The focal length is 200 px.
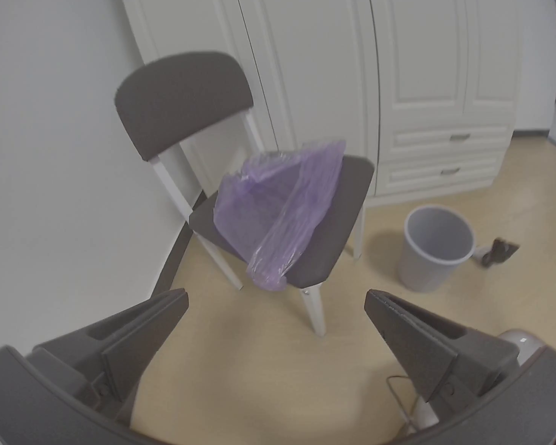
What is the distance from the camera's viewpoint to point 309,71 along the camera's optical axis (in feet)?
1.682

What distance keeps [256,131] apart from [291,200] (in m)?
0.391

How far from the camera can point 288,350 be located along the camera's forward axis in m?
0.591

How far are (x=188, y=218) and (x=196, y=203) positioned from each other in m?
0.711

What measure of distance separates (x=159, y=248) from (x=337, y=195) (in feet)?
2.728

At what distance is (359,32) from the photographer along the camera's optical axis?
0.405m

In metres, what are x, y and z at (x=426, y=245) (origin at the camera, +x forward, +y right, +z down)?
(0.646, 0.565, 0.101)

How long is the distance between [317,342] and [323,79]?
858 millimetres

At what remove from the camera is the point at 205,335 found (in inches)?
26.67

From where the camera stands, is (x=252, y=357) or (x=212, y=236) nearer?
(x=212, y=236)

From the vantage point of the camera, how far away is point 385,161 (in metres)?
0.734

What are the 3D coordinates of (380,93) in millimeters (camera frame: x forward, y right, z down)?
(541, 361, -435)

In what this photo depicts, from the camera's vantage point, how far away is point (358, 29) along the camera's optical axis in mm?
398

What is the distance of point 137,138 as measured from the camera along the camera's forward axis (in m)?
0.329

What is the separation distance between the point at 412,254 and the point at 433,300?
24.9 cm

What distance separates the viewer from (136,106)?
11.81 inches

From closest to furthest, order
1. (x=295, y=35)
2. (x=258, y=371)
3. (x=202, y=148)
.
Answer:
(x=295, y=35) < (x=258, y=371) < (x=202, y=148)

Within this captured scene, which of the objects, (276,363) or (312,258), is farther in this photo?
(276,363)

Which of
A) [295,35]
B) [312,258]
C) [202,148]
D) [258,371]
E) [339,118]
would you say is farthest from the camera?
[202,148]

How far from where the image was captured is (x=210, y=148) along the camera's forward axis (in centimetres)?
73.1

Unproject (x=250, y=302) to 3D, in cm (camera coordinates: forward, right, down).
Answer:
(74.4, -10.5, 31.2)

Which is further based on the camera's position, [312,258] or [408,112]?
[408,112]

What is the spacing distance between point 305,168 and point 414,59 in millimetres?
579
